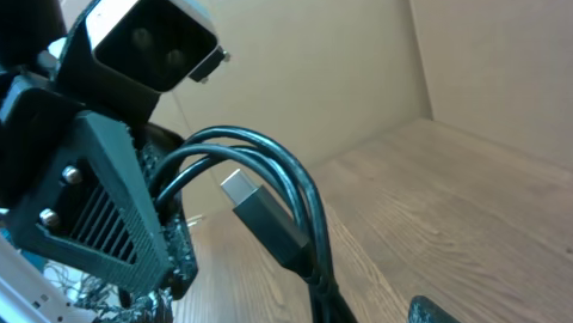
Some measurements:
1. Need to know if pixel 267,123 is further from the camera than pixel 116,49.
Yep.
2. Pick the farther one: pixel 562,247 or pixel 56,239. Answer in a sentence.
Out of pixel 562,247 and pixel 56,239, the one further from the camera is pixel 562,247.
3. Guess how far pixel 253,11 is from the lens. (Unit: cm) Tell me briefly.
From the lens, pixel 253,11 is about 95.1 cm away.
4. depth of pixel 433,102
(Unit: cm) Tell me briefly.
The camera's distance to pixel 433,102 comes out to 101.8 cm.
